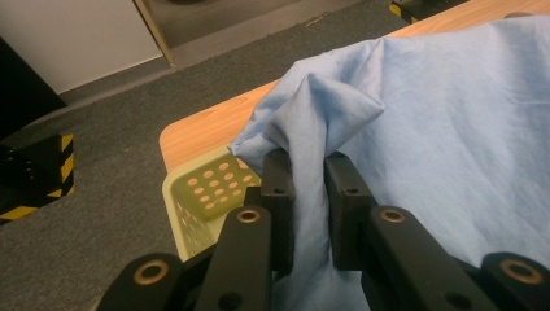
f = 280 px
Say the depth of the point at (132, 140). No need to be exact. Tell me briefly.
From where the picture was taken, the point at (132, 140) is about 1.2 metres away.
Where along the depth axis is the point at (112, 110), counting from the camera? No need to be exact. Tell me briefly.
The estimated depth of the point at (112, 110) from the camera is 1.3 metres.
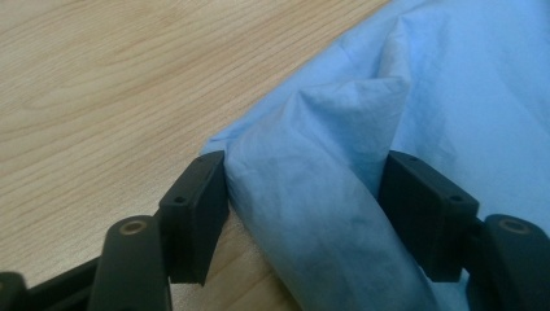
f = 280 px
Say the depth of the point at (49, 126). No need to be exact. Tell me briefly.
From where the picture was taken, the point at (49, 126) is about 0.1 metres away.
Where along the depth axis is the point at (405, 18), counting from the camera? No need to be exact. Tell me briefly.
The estimated depth of the point at (405, 18) from the camera is 0.1 metres.
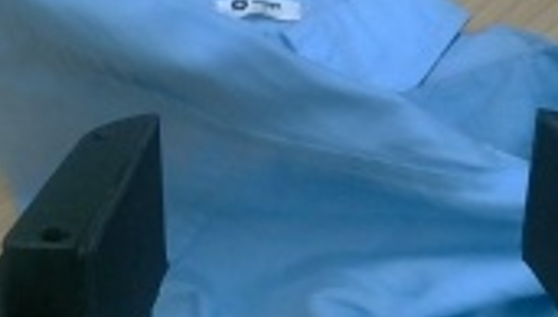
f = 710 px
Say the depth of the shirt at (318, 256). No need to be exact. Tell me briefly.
From where the picture was taken, the shirt at (318, 256) is about 0.2 metres away.
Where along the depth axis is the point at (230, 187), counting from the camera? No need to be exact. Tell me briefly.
The estimated depth of the point at (230, 187) from the camera is 0.2 metres.
